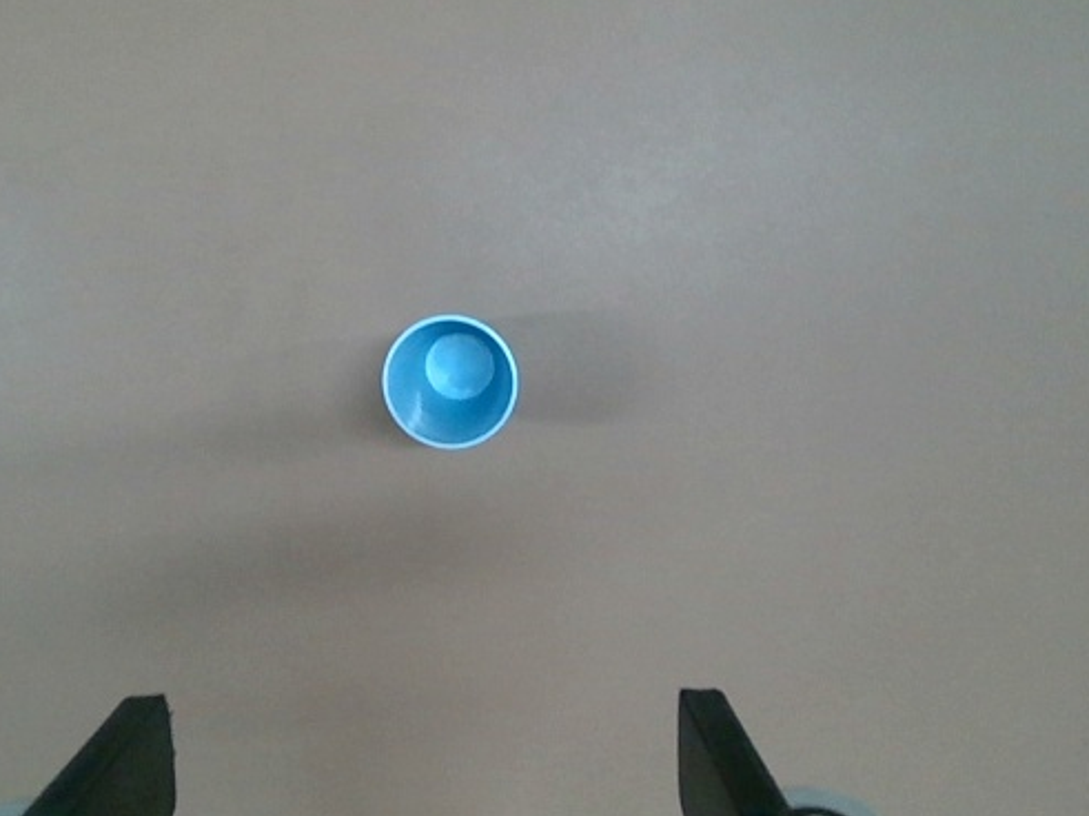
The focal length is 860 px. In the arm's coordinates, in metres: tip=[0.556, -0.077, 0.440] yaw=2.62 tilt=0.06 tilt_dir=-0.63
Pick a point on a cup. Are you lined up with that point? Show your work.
Cup: at (449, 380)
Spot straight below the gripper: (493, 423)
Error right in the picture ≈ -0.033 m
Error up in the picture ≈ 0.021 m
Picture right, in the arm's axes = (cos(yaw), sin(yaw)) = (cos(2.62), sin(2.62)) = (-0.867, 0.498)
Picture up, in the arm's axes = (-sin(yaw), cos(yaw)) = (-0.498, -0.867)
Move = error right · picture right + error up · picture up = -0.033 · (-0.867, 0.498) + 0.021 · (-0.498, -0.867) = (0.018, -0.035) m
Goal = tip + move = (0.556, -0.077) + (0.018, -0.035) = (0.574, -0.112) m
Length of the move = √(0.018² + (-0.035)²) = 0.039 m
Lined up (within 0.02 m)? 0.039 ≥ 0.02, so no
